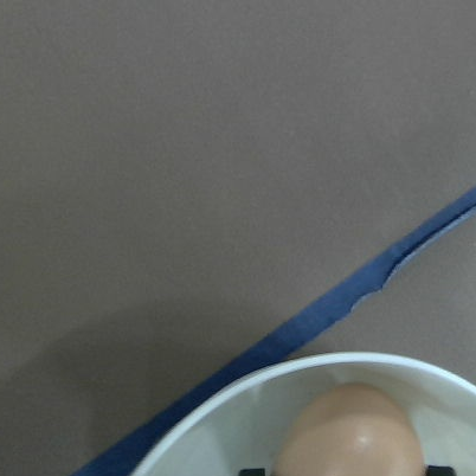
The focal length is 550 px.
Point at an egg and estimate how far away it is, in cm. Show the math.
Pixel: (353, 436)
Edge pixels: (289, 433), (417, 433)
Size in pixels = 417 - 289 = 128 px
True size: about 3.8 cm
Depth = focal length * true size / size in pixels = 550 * 3.8 / 128 = 16.3 cm
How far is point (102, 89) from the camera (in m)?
0.167
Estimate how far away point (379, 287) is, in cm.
18.3
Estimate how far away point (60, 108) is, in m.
0.164
